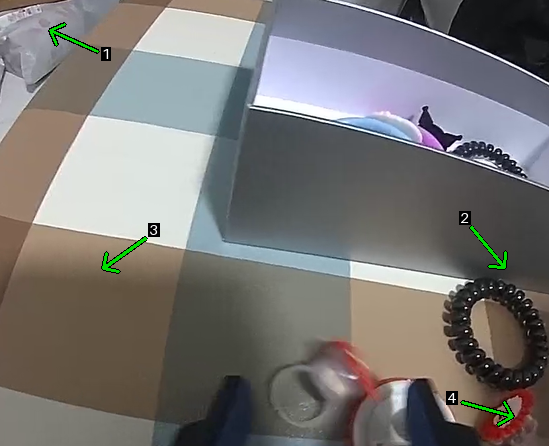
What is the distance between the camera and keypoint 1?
Roughly 29.9 inches.
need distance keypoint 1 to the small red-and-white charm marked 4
Roughly 39.8 inches.
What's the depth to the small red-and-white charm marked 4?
Roughly 4.5 inches.
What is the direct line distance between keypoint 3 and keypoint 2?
Roughly 6.3 inches.
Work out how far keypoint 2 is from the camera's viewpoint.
Roughly 6.1 inches.
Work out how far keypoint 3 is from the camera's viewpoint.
Roughly 5.4 inches.
